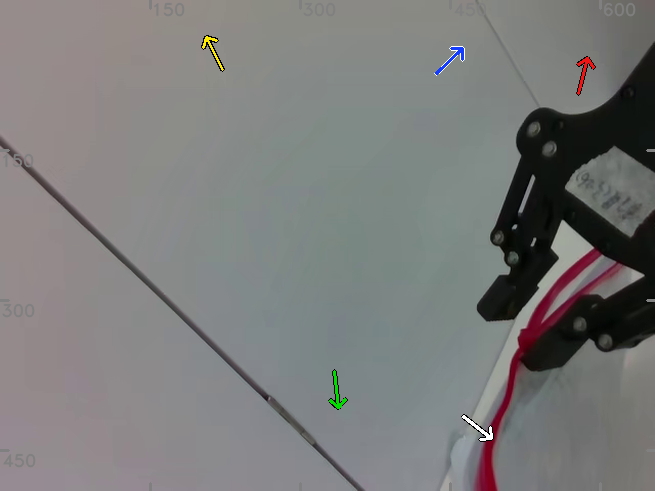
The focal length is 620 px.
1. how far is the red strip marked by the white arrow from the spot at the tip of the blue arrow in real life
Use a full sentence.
Between the spot at the tip of the blue arrow and the red strip marked by the white arrow, the distance is 32.6 centimeters.
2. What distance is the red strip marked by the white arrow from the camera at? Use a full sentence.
The camera sees the red strip marked by the white arrow at a depth of 45.4 centimeters.
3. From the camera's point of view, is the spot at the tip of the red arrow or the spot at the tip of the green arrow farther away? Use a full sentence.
Of the spot at the tip of the green arrow and the spot at the tip of the red arrow, the camera is farther from the spot at the tip of the red arrow.
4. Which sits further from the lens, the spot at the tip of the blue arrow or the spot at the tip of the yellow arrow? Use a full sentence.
Of the spot at the tip of the yellow arrow and the spot at the tip of the blue arrow, the one farther from the camera is the spot at the tip of the blue arrow.
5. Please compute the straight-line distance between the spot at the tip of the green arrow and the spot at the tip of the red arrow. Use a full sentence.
The Euclidean distance from the spot at the tip of the green arrow to the spot at the tip of the red arrow measures 51.4 centimeters.
